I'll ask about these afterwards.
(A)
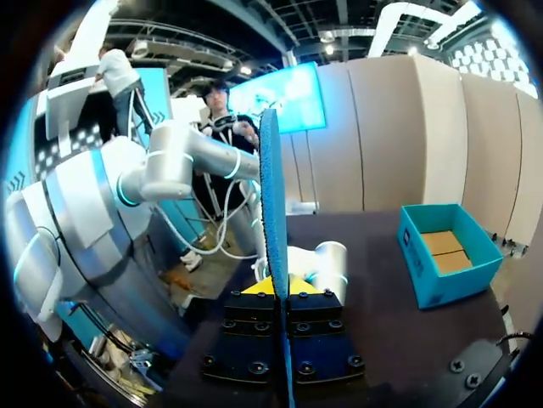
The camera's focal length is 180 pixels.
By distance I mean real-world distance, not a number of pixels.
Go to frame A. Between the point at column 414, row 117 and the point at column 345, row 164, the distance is 0.92 m.
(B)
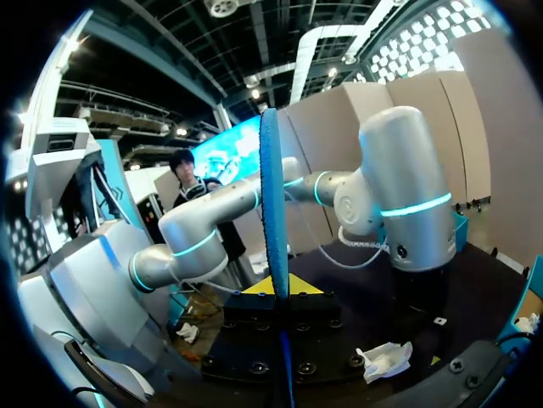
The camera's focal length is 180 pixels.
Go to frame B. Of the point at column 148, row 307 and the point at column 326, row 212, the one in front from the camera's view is the point at column 148, row 307.
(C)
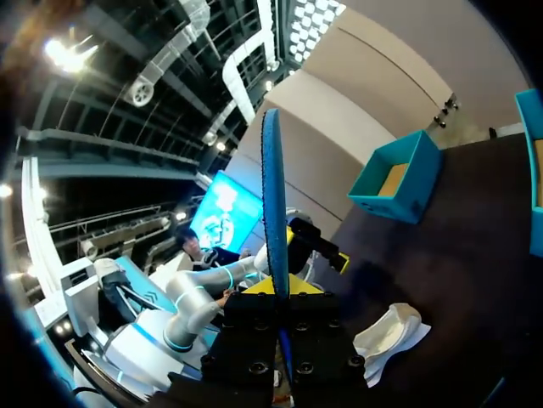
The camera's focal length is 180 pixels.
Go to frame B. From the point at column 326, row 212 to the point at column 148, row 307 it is 1.99 m.
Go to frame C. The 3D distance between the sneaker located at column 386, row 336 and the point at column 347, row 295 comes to 0.29 m.
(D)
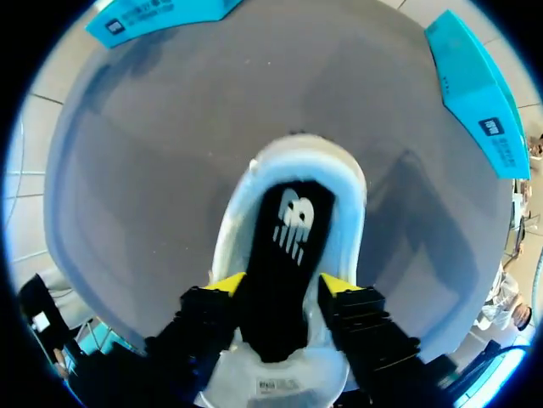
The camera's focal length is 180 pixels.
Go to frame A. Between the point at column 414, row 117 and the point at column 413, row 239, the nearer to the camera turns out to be the point at column 413, row 239.
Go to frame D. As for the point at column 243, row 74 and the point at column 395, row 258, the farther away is the point at column 395, row 258.
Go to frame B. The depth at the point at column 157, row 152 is 4.67 m.
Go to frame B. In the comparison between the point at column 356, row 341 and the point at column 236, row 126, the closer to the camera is the point at column 356, row 341.
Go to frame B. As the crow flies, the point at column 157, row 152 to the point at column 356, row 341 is 6.57 m.
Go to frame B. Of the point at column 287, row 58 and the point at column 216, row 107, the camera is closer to the point at column 287, row 58.
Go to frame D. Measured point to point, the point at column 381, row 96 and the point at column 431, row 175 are 0.13 m apart.
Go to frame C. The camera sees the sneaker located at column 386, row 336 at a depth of 0.28 m.
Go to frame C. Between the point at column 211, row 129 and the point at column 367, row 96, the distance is 5.42 m.
